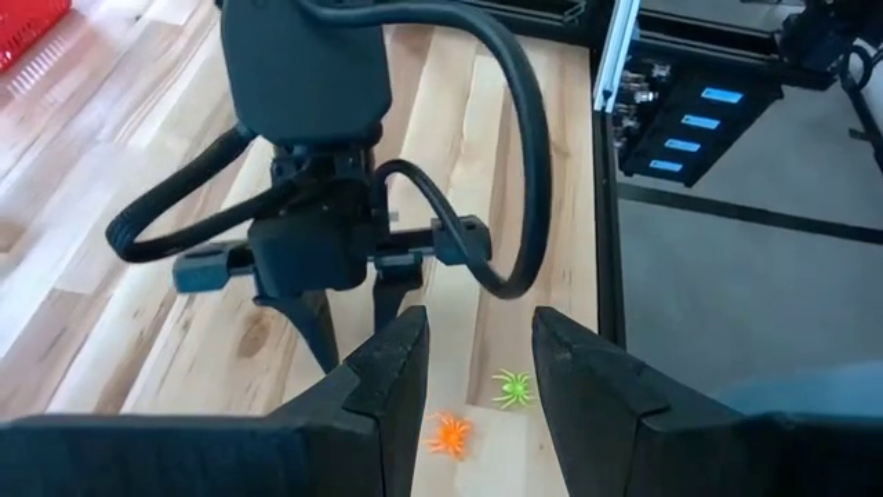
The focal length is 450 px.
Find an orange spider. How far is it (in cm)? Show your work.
Location: (451, 432)
Opposite edges: (442, 451), (451, 415)
Span in pixels = √((451 − 442)² + (451 − 415)²) = 37 px
Actual span ≈ 2.3 cm
Distance from the camera = focal length × actual span / span in pixels = 450 × 2.3 / 37 = 28.0 cm
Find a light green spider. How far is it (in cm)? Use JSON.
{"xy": [516, 394], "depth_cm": 31.4}
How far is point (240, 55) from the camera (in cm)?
16.0
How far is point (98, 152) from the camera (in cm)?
38.2
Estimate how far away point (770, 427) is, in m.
0.04
